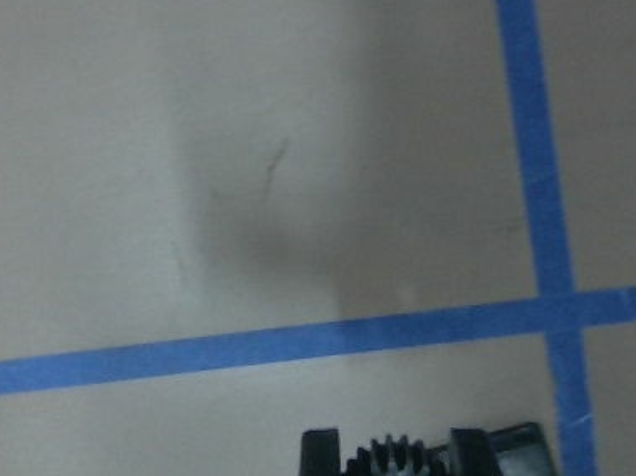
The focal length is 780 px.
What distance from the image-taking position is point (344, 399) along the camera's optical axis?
0.219m

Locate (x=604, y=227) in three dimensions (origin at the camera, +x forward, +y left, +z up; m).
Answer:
(0.208, -0.077, 0.003)

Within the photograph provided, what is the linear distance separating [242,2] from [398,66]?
4.4cm

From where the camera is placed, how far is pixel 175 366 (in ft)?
0.719

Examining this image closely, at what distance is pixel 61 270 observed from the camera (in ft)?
0.706

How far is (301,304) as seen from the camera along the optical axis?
0.704 feet

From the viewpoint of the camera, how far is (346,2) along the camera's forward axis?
7.85 inches

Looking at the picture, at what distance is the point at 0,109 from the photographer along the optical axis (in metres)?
0.208

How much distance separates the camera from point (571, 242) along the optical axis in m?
0.209

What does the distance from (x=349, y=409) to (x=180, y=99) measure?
97mm

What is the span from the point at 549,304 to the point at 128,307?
115 mm

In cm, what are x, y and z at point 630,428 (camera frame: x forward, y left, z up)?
(21.8, -8.7, -5.3)

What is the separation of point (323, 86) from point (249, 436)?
100mm

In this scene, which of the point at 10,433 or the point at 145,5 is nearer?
the point at 145,5

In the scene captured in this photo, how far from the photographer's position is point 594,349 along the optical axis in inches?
8.43

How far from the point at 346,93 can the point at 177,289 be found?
0.071m

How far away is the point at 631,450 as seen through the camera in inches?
8.63

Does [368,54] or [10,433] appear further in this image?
[10,433]

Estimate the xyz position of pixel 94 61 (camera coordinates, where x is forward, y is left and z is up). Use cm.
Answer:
(20.5, 5.9, 4.7)
